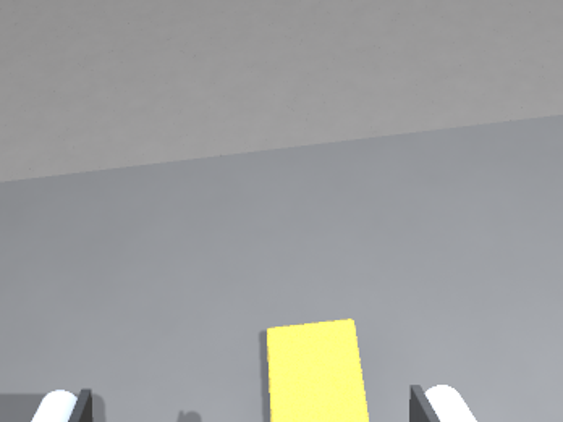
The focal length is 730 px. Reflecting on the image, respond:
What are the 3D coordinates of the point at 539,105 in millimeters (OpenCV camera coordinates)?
(667, -275, 1922)

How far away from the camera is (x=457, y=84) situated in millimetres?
2015

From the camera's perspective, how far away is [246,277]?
668 millimetres

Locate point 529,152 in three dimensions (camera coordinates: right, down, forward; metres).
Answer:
(0.238, -0.057, 0.716)

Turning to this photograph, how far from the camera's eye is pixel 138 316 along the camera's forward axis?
2.156 feet

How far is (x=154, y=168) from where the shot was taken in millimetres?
772

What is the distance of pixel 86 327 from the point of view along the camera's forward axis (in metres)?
0.66

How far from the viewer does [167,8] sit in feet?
8.05

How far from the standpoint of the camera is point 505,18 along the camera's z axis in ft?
7.11

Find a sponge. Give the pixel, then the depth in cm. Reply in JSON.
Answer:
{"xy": [317, 401], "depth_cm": 54.6}

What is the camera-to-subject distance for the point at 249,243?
0.69 metres
